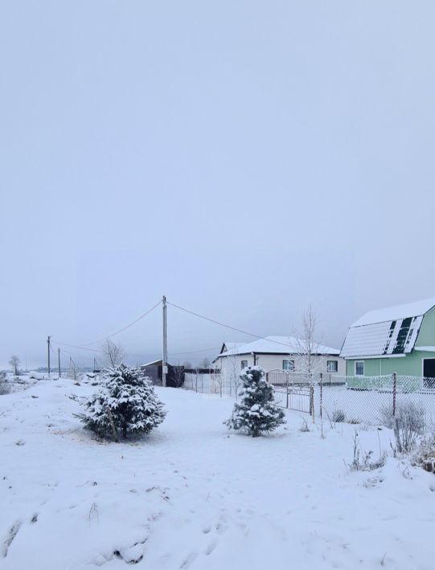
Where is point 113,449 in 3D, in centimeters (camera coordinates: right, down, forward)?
(-203, 323, 773)

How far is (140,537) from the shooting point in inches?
139

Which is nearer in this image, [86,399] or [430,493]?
[430,493]

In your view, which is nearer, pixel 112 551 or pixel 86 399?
pixel 112 551

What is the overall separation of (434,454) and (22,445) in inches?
258

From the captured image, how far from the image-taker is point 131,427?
8625 mm

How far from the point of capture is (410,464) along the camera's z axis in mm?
5395

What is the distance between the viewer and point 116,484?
4.78m

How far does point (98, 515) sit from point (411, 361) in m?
21.7

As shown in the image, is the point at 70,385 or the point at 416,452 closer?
the point at 416,452

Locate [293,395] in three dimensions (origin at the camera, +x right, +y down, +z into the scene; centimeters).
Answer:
(347, 508, 1819)

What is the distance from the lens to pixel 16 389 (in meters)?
22.6

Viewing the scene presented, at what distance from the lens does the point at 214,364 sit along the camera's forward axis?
3941 cm

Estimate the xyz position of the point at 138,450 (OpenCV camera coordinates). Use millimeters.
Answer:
(-1555, 3277, 7809)

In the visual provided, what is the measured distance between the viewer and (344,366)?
35.7 meters

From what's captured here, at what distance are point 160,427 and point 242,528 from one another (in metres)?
7.44

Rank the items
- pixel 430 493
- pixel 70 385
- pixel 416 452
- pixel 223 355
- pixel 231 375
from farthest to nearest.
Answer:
1. pixel 223 355
2. pixel 231 375
3. pixel 70 385
4. pixel 416 452
5. pixel 430 493

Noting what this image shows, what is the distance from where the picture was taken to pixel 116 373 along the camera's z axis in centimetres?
916

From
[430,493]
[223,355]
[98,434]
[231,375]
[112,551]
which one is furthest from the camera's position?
[223,355]

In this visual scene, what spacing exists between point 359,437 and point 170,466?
4.42m

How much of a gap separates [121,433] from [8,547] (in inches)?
223

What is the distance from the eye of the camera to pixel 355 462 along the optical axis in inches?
244

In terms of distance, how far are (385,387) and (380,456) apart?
48.8 ft
